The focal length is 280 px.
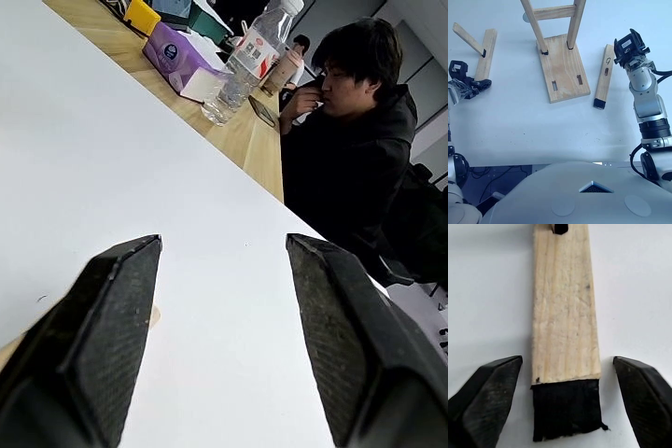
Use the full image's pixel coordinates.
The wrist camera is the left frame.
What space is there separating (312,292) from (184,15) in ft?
3.41

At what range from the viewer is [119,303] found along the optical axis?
0.07m

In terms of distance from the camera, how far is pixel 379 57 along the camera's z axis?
809 millimetres

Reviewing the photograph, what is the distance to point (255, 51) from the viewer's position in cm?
46.3

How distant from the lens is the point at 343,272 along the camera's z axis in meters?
0.07

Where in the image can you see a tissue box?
(181, 70)

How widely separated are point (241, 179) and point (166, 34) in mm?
304

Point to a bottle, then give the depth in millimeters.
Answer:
(241, 70), 474 millimeters

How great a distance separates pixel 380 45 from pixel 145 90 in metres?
0.74

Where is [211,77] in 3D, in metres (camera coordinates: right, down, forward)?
(-0.023, -0.262, 0.520)

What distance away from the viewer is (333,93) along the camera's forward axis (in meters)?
0.87

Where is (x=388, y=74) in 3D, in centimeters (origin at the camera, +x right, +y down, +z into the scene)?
(46.5, -42.2, 82.3)

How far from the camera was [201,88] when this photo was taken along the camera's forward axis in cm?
52.3

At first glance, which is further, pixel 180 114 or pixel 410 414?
pixel 180 114

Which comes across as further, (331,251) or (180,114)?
(180,114)

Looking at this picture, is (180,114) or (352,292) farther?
(180,114)

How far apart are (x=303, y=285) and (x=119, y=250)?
54mm

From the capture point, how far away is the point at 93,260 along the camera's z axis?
71 mm

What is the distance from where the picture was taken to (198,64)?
49.1 cm
